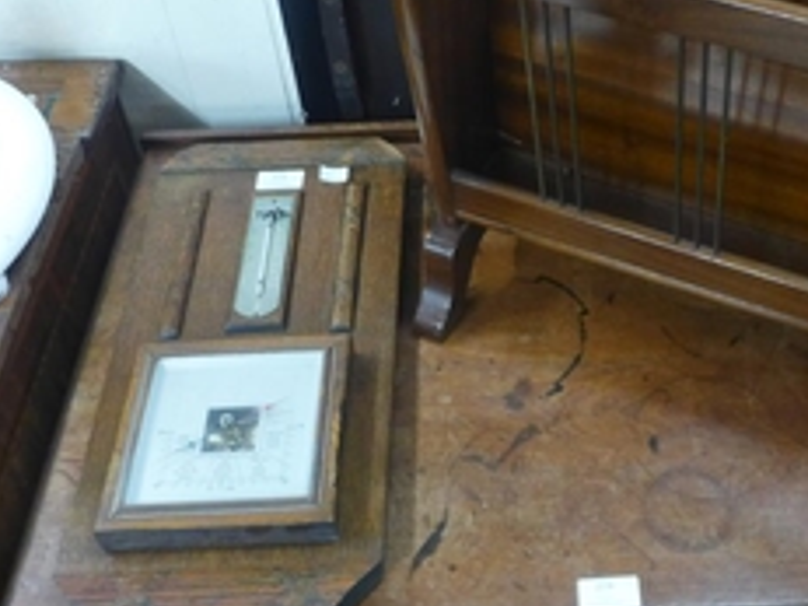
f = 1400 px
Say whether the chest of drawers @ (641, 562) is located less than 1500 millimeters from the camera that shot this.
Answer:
Yes
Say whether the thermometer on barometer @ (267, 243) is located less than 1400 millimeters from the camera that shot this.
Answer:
Yes
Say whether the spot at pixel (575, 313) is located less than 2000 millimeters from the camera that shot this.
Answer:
Yes
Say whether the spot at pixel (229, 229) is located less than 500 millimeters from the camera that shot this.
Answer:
No
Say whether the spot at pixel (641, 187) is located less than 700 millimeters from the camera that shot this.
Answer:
No
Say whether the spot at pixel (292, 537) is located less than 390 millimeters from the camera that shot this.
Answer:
No
